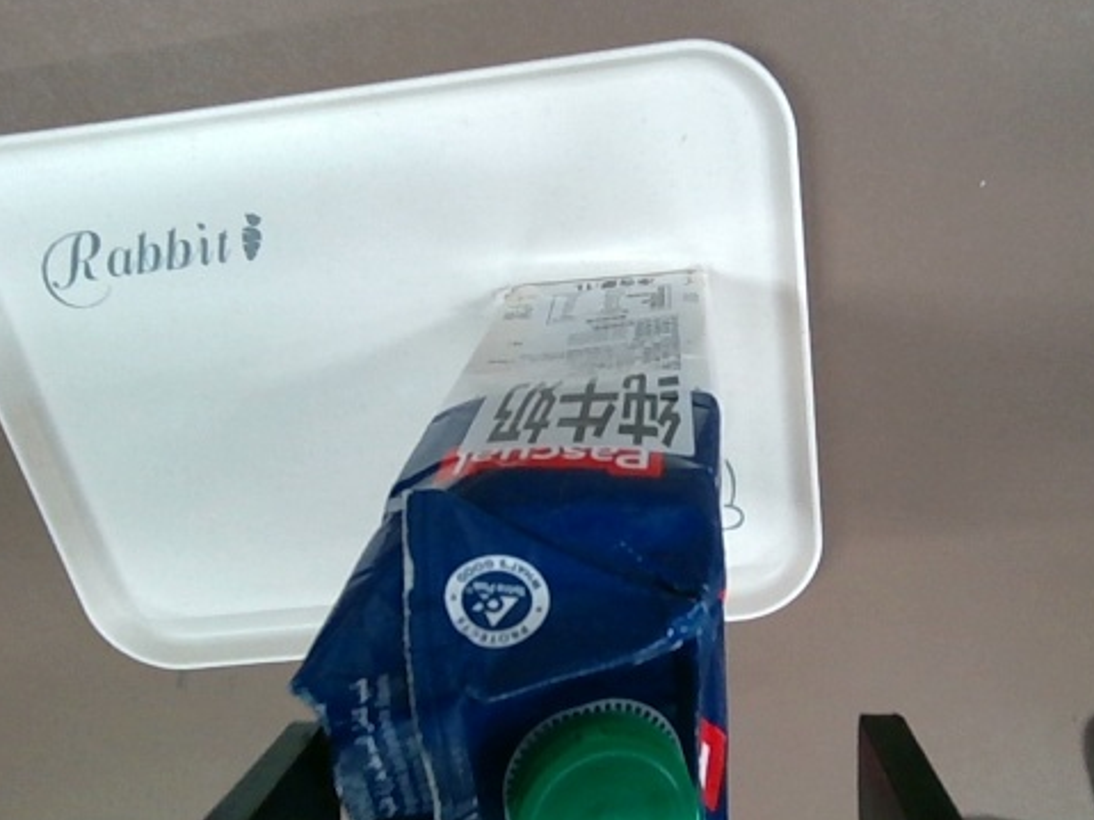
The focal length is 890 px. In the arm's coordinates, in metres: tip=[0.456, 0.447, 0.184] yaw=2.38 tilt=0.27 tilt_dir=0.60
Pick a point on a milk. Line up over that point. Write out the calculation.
Milk: at (549, 647)
Going straight down, the gripper lands at: (598, 731)
Error right in the image ≈ -0.006 m
Error up in the image ≈ 0.028 m
Image right, in the arm's axes = (cos(yaw), sin(yaw)) = (cos(2.38), sin(2.38)) = (-0.724, 0.690)
Image up, in the arm's axes = (-sin(yaw), cos(yaw)) = (-0.690, -0.724)
Move = error right · image right + error up · image up = -0.006 · (-0.724, 0.690) + 0.028 · (-0.690, -0.724) = (-0.015, -0.024) m
New position = tip + move = (0.456, 0.447) + (-0.015, -0.024) = (0.441, 0.423) m
Distance to move = √((-0.015)² + (-0.024)²) = 0.028 m
Lined up before moving (within 0.02 m)? 0.028 ≥ 0.02, so no
